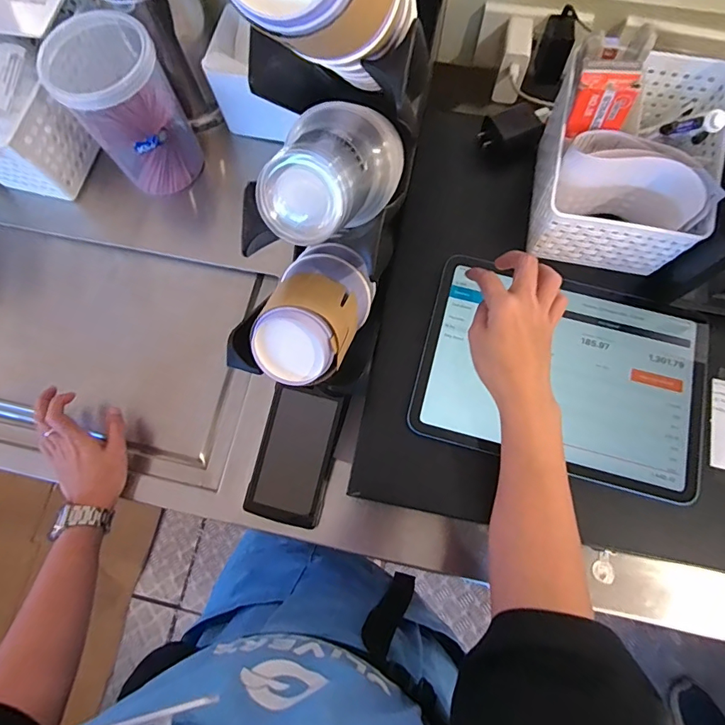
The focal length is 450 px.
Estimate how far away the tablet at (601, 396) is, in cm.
40.4
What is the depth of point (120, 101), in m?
0.484
